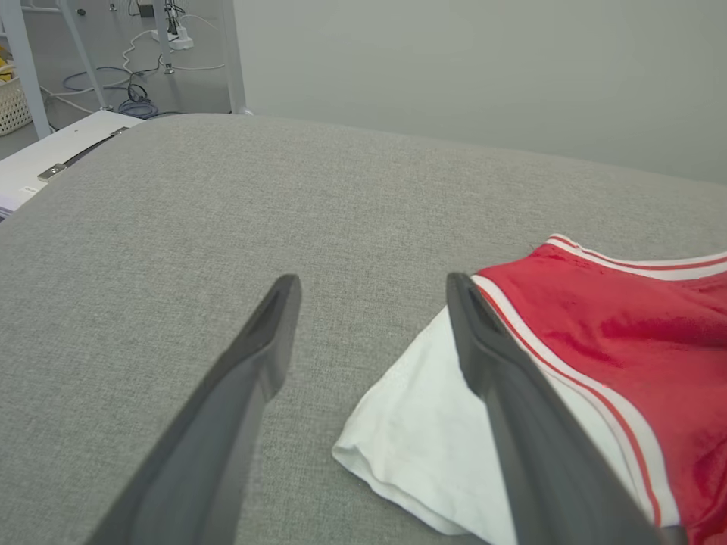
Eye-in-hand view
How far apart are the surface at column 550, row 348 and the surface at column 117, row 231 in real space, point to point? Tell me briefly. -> About 29.4 cm apart.
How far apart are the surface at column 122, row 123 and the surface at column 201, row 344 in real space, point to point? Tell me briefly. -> About 75.8 cm apart.
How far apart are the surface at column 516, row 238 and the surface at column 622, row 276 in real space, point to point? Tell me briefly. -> About 7.2 cm apart.
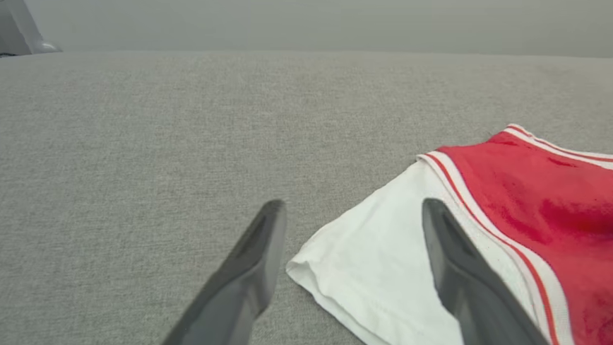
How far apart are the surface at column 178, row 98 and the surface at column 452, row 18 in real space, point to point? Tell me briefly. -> About 49.9 cm apart.
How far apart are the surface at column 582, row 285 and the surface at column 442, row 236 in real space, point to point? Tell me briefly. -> About 12.8 cm apart.
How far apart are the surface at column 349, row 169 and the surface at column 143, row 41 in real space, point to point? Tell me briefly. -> About 49.9 cm apart.
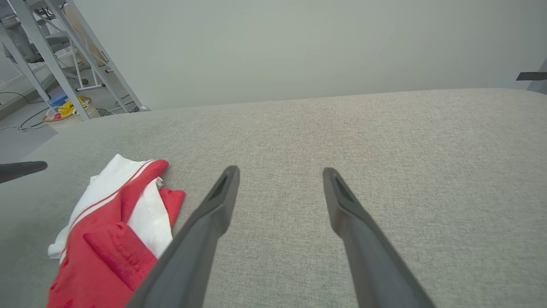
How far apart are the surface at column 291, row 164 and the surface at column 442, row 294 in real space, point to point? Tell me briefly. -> About 17.3 cm apart.
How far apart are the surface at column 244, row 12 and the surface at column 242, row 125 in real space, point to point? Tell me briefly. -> About 32.5 cm apart.
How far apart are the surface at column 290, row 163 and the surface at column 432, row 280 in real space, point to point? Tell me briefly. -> About 16.8 cm apart.
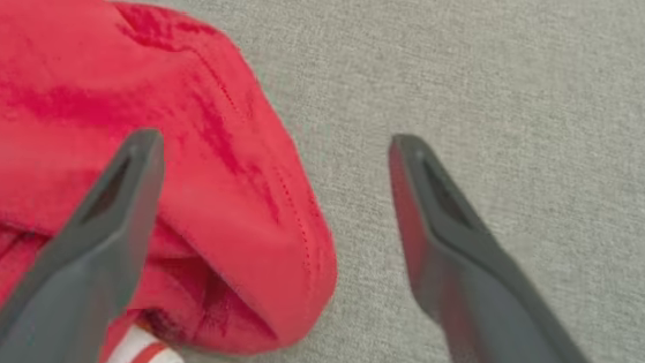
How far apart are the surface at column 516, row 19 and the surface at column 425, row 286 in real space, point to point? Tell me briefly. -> About 25.2 cm apart.
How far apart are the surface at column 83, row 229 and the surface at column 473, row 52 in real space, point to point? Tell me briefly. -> About 24.0 cm apart.
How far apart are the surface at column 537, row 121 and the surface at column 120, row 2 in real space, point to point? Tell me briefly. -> About 19.4 cm apart.
